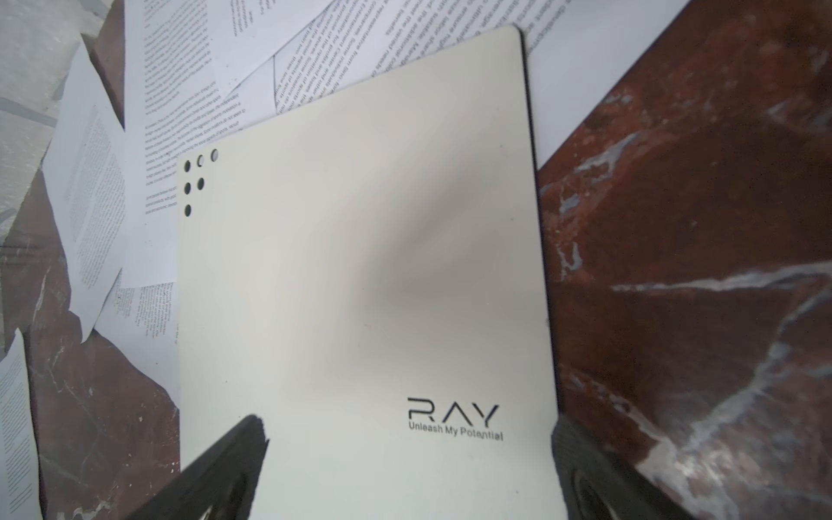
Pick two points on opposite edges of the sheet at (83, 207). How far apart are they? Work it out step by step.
True size: about 34.2 cm
Opposite edges: (80, 44), (87, 336)
Apparent size = sqrt((87 - 80)^2 + (336 - 44)^2) = 292 px
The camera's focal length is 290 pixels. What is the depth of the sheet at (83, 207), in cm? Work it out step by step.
Depth = focal length * true size / apparent size = 290 * 34.2 / 292 = 34.0 cm
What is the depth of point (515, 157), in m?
0.123
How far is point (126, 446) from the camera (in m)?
0.285
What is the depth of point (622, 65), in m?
0.106
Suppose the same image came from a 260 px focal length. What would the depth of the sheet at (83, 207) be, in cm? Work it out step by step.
Depth = focal length * true size / apparent size = 260 * 34.2 / 292 = 30.5 cm
